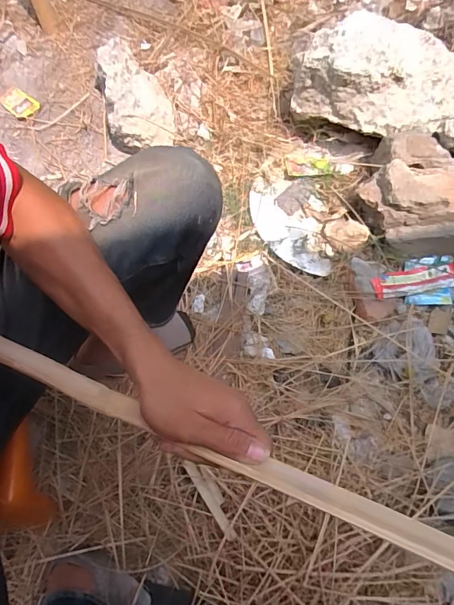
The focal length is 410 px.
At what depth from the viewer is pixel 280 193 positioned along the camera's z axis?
38.71 inches

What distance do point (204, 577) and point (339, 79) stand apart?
0.979 meters

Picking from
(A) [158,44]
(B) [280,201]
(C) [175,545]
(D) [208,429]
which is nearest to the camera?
(D) [208,429]

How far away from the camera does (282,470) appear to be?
320 mm

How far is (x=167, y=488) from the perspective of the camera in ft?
2.289

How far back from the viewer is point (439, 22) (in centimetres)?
104.9

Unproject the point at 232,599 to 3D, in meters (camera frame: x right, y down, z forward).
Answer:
(0.009, 0.467, 0.629)

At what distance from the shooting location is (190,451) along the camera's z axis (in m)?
0.332

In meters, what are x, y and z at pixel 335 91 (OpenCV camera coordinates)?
(0.232, -0.454, 0.905)

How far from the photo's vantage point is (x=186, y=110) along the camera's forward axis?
1.053m

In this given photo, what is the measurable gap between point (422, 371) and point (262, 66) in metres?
0.856

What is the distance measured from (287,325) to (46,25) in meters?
1.019

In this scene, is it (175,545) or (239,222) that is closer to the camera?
(175,545)

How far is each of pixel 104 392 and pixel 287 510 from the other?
1.632 feet

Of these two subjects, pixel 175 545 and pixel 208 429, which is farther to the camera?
pixel 175 545

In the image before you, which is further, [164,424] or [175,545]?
[175,545]

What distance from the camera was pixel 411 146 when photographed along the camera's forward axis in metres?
0.879

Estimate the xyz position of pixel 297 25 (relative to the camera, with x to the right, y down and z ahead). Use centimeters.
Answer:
(18.8, -75.1, 113.8)

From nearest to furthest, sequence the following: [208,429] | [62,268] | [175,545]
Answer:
[208,429] → [62,268] → [175,545]

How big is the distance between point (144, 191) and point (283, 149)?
698 mm

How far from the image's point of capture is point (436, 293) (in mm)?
892

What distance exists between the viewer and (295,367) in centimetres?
83.3

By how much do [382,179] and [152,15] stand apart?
0.805m
